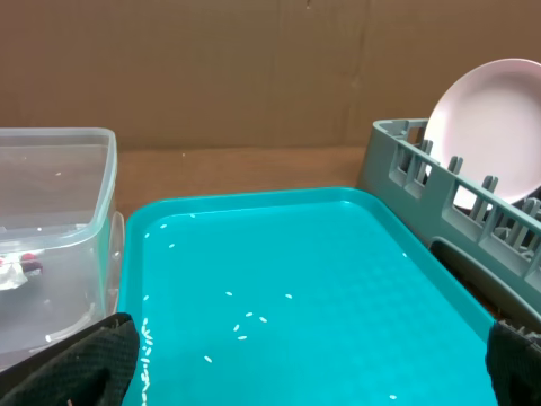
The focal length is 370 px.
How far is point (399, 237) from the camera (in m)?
0.426
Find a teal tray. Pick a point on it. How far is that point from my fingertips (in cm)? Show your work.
Where the fingertips would meet: pixel (310, 333), depth ≈ 9.5 cm
Teal tray: pixel (307, 258), depth ≈ 38.2 cm
Ahead = object depth − fingertip depth = 38.2 − 9.5 = 28.7 cm
Right of the fingertips ≈ -0.7 cm
Down from the fingertips ≈ 2.3 cm
Straight-line distance = √(ahead² + right² + down²) = √(28.7² + (-0.7)² + 2.3²) = 28.8 cm
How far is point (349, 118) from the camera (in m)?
0.650
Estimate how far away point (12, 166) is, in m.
0.335
